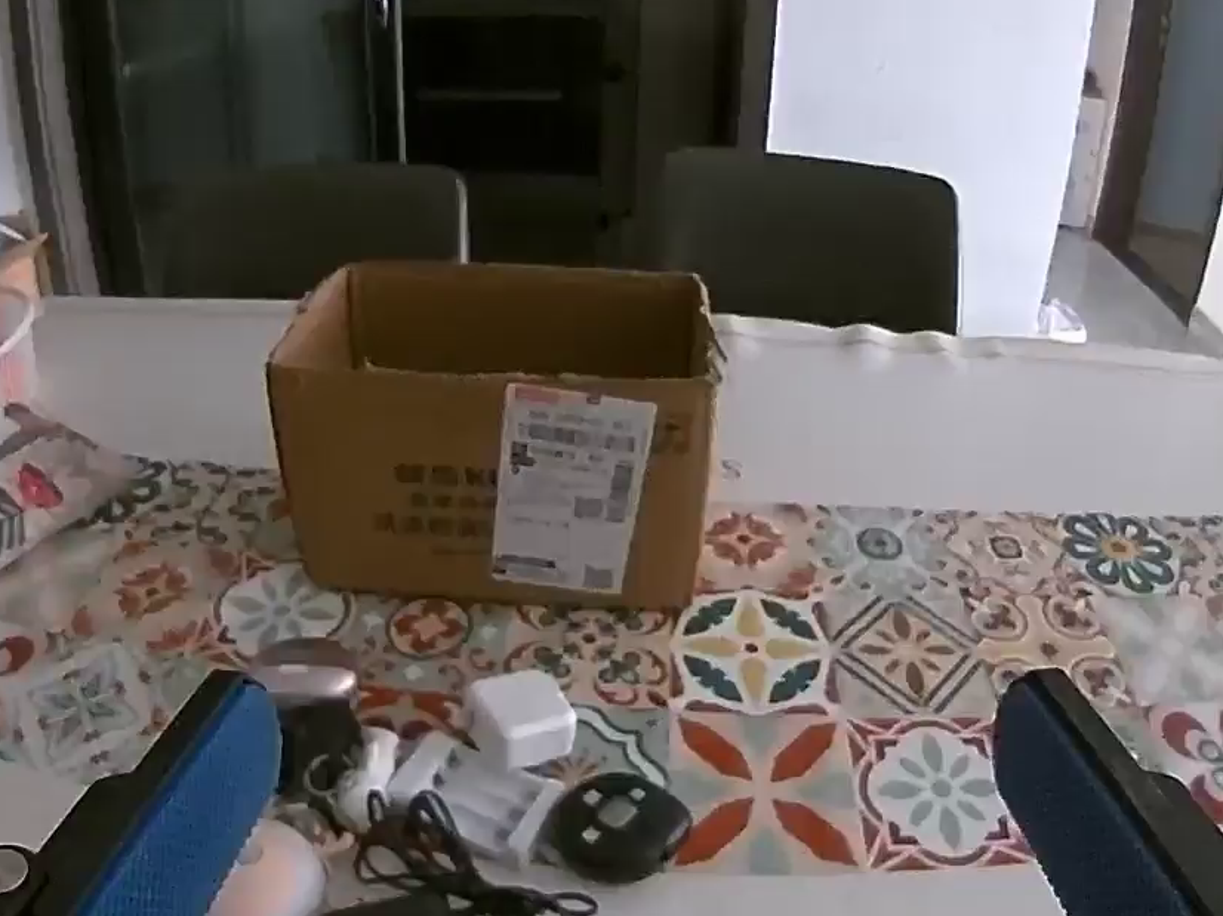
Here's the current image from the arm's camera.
Prompt: If you covered the left half of this photo with your hand, would most of the cardboard box @ [428, 481] still be visible?
Response: no

Prompt: Turning the camera which way, right or left, would fail to move the cardboard box @ [428, 481] toward the centre of the frame?
Response: right

